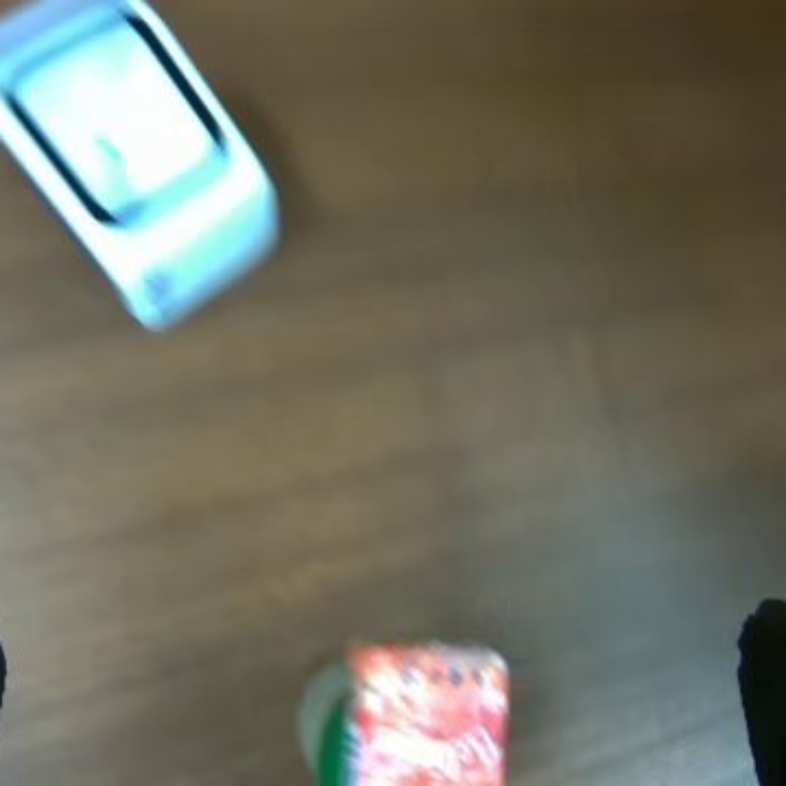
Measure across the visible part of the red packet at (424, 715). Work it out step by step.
Real size ≈ 5.5 cm
Edge pixels: (352, 715), (507, 715)
Apparent size = 507 - 352 = 155 px
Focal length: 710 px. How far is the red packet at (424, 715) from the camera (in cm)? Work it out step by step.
Depth = focal length × real size / apparent size = 710 × 5.5 / 155 = 25.2 cm
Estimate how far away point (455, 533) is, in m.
0.374
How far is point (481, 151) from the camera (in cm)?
43.1
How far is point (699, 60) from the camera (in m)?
0.484
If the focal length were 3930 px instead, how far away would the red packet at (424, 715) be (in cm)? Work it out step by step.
Depth = focal length × real size / apparent size = 3930 × 5.5 / 155 = 139.5 cm
